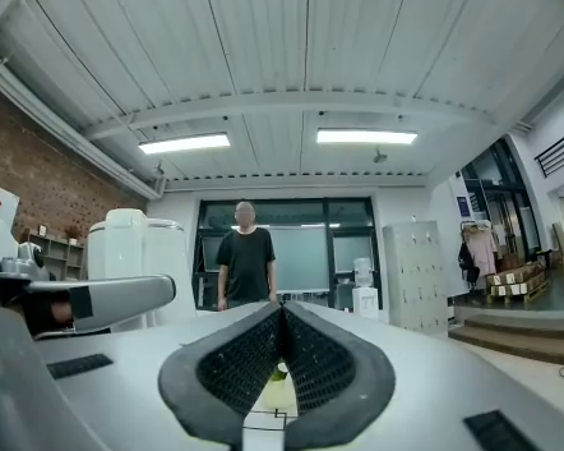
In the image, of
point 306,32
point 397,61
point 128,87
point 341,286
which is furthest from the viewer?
point 341,286

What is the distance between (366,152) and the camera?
2805 mm

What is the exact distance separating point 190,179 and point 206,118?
1887 mm

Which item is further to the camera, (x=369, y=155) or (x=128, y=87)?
(x=369, y=155)

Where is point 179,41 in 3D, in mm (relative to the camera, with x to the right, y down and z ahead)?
(-900, -1561, 1119)

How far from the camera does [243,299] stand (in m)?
1.59

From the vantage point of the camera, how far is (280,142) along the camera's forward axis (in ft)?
8.56

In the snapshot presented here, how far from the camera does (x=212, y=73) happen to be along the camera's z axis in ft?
4.89

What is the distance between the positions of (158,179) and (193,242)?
1.52 m

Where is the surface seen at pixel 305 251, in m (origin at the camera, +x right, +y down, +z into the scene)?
(0.442, 0.482, 3.598)

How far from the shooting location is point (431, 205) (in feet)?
10.94

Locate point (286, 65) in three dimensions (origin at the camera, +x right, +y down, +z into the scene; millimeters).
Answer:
(39, -1473, 1447)

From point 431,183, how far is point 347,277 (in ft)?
8.39

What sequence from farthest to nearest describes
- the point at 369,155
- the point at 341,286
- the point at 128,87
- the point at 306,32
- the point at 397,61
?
the point at 341,286
the point at 369,155
the point at 128,87
the point at 397,61
the point at 306,32

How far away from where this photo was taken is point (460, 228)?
10.299 feet

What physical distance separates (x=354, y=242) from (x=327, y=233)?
21.73 inches

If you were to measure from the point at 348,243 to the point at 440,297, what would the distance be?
6.060ft

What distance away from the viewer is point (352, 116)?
2.07 metres

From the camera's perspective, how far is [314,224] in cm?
371.9

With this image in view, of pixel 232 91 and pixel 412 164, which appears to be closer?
pixel 232 91

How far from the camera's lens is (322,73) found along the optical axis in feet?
4.97

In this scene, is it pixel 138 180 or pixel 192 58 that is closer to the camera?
pixel 192 58

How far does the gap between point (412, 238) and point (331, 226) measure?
148.6 centimetres
